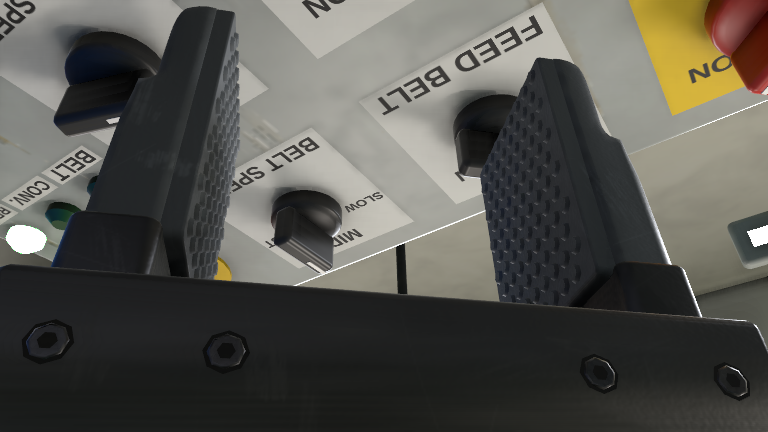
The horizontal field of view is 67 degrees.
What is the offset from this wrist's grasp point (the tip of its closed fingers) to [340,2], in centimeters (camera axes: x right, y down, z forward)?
(-1.3, -4.6, 6.3)

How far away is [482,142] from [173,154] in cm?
15.6

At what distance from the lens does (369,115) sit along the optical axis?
0.233 meters

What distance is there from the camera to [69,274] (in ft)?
0.210

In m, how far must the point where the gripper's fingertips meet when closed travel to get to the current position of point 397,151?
0.122

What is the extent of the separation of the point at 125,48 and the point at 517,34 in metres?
0.135

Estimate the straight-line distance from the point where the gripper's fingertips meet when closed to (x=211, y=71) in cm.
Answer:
4.1

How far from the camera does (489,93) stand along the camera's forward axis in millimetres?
225

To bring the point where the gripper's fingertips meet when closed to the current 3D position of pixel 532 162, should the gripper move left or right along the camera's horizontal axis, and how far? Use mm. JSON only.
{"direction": "right", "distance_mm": 31}

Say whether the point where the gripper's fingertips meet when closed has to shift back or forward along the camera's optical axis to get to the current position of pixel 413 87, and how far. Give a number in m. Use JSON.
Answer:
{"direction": "forward", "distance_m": 0.092}

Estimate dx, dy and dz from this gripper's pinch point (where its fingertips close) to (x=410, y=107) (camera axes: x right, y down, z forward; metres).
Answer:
(0.012, -0.018, 0.101)

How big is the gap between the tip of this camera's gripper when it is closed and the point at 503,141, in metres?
0.031

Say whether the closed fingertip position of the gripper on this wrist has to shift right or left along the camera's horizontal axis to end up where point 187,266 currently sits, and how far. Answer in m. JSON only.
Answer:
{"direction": "left", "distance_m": 0.027}

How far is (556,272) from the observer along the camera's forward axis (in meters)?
0.100

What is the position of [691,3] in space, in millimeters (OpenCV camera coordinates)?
(104, -72, 195)

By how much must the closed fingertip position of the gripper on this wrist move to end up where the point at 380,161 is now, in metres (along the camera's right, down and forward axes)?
(0.000, 0.001, 0.126)

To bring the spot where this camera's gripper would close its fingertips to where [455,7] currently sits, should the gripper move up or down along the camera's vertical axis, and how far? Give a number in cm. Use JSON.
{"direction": "up", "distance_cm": 4.5}

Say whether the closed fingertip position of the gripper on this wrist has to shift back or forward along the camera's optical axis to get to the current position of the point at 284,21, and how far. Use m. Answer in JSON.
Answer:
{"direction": "forward", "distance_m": 0.068}

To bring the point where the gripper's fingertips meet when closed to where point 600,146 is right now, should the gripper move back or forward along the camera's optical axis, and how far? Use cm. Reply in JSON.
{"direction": "back", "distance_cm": 2.5}

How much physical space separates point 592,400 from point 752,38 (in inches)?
7.00
